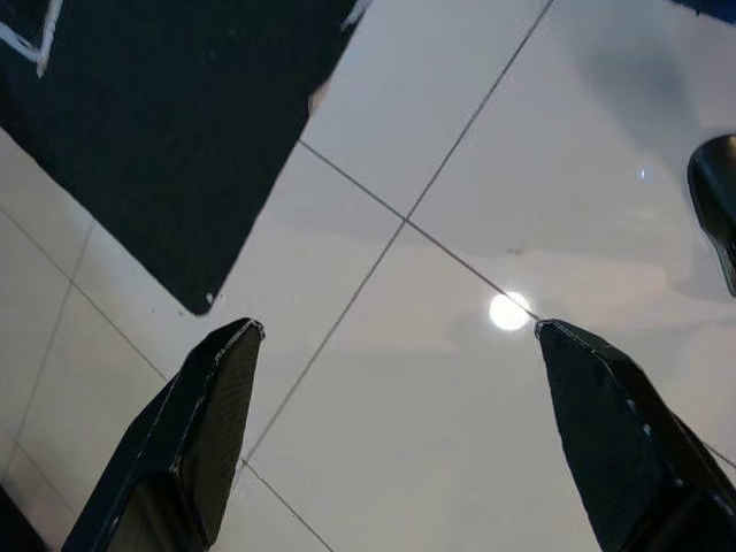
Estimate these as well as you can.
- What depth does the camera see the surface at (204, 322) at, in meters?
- About 0.875 meters.
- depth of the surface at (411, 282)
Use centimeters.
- About 69.9 centimeters.
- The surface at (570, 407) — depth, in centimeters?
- About 9.7 centimeters.
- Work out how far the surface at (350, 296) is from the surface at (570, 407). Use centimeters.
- About 65.1 centimeters.
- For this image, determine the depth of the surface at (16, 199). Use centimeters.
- About 102.9 centimeters.
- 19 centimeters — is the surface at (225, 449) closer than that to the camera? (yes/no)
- Yes.
